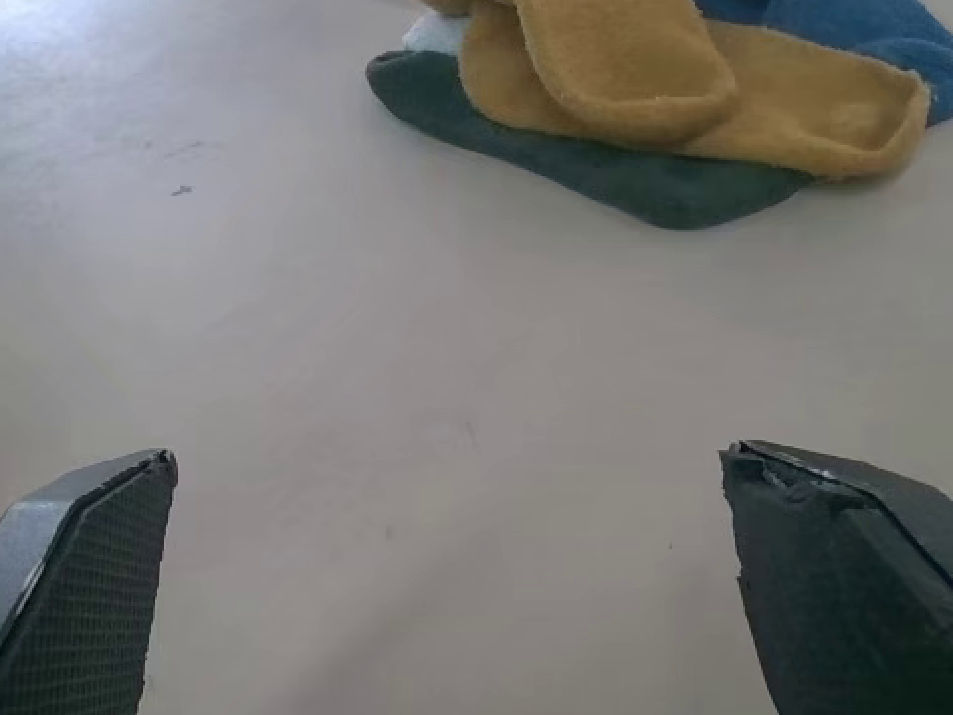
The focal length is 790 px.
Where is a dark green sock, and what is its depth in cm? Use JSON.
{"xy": [666, 191], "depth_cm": 25.7}
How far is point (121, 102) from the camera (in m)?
0.361
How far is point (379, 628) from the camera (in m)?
0.162
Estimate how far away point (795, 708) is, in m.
0.079
